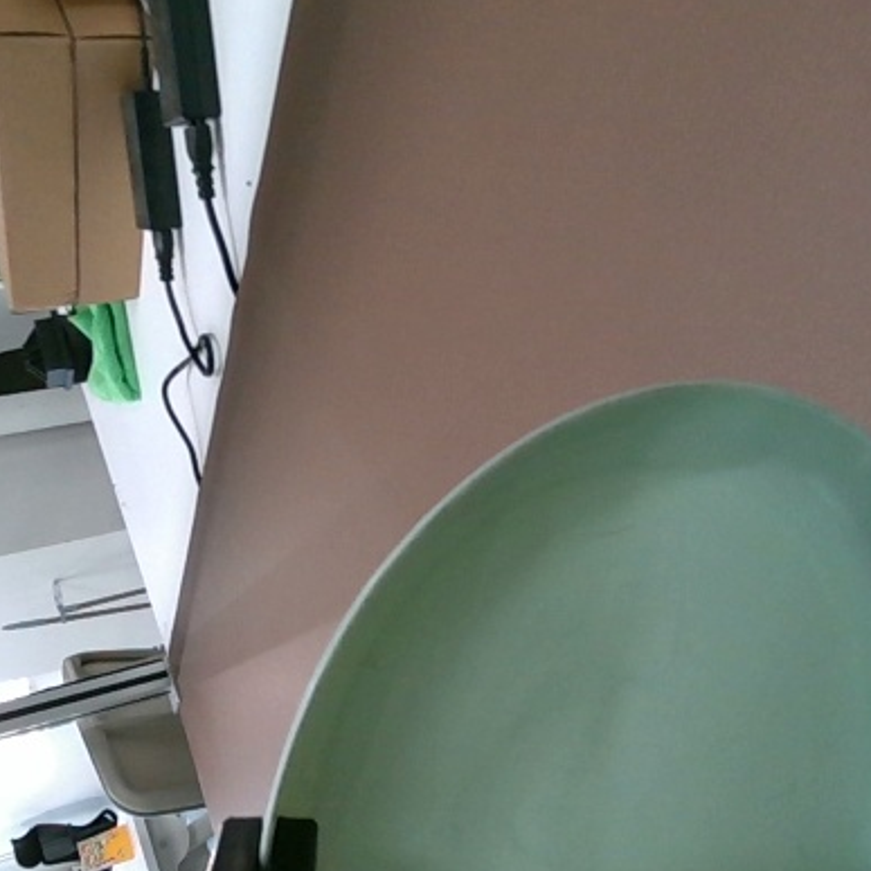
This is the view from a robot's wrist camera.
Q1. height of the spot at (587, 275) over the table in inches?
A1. The spot at (587, 275) is 0.0 in above the table.

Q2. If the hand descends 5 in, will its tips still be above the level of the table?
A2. Yes.

